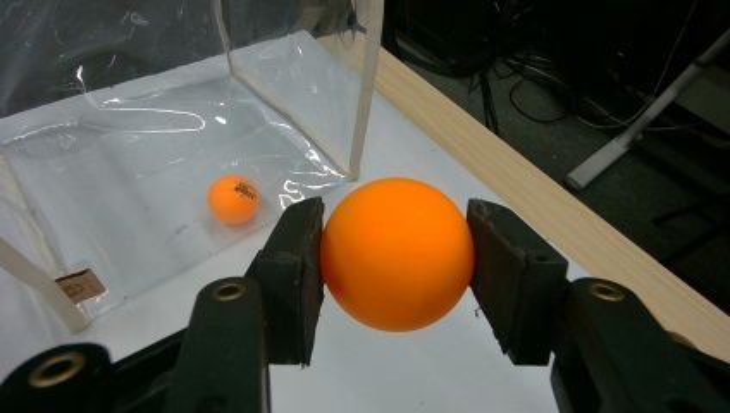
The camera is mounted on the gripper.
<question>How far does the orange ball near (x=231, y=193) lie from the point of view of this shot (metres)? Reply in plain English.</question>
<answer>The orange ball near (x=231, y=193) sits 0.289 metres from the camera.</answer>
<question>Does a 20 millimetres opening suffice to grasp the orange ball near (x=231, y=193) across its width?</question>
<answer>No.</answer>
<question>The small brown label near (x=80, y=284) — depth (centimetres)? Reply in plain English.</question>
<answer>The small brown label near (x=80, y=284) lies at roughly 22.7 centimetres from the camera.</answer>
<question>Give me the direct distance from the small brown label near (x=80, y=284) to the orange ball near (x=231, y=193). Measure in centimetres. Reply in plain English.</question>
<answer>The distance from the small brown label near (x=80, y=284) to the orange ball near (x=231, y=193) is 11.1 centimetres.</answer>
